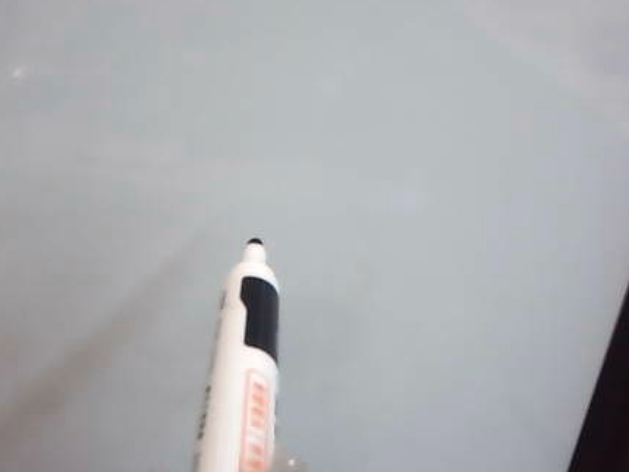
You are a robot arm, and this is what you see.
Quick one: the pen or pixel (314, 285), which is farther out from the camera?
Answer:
pixel (314, 285)
